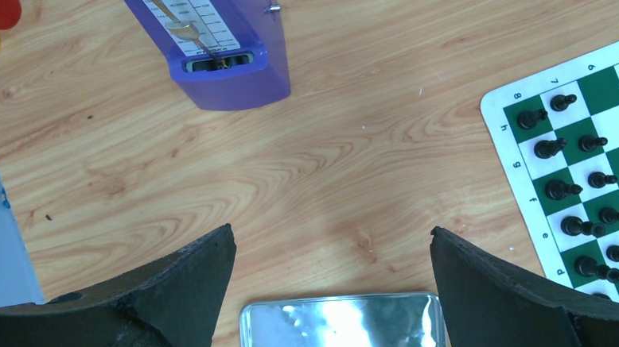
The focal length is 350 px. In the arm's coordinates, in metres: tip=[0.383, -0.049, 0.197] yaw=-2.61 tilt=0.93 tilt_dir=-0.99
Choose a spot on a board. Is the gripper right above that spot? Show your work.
Board: pixel (613, 79)
Spot straight below the gripper: (345, 218)
Gap right in the image ≈ 0.253 m
Gap up in the image ≈ 0.135 m
Image right, in the arm's axes = (cos(yaw), sin(yaw)) = (cos(-2.61), sin(-2.61)) = (-0.862, -0.507)
Image up, in the arm's axes = (-sin(yaw), cos(yaw)) = (0.507, -0.862)
Move = gap right · image right + gap up · image up = 0.253 · (-0.862, -0.507) + 0.135 · (0.507, -0.862) = (-0.150, -0.245) m
New position = tip + move = (0.383, -0.049) + (-0.150, -0.245) = (0.233, -0.294) m
Length of the move = √((-0.150)² + (-0.245)²) = 0.287 m
Lined up (within 0.02 m)? 0.287 ≥ 0.02, so no
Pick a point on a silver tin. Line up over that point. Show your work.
Silver tin: pixel (360, 337)
Spot straight below the gripper: (345, 218)
Gap right in the image ≈ 0.017 m
Gap up in the image ≈ -0.115 m
Image right, in the arm's axes = (cos(yaw), sin(yaw)) = (cos(-2.61), sin(-2.61)) = (-0.862, -0.507)
Image up, in the arm's axes = (-sin(yaw), cos(yaw)) = (0.507, -0.862)
Move = gap right · image right + gap up · image up = 0.017 · (-0.862, -0.507) + (-0.115) · (0.507, -0.862) = (-0.073, 0.091) m
New position = tip + move = (0.383, -0.049) + (-0.073, 0.091) = (0.310, 0.042) m
Length of the move = √((-0.073)² + 0.091²) = 0.117 m
Lined up before the move (within 0.02 m)? 0.117 ≥ 0.02, so no
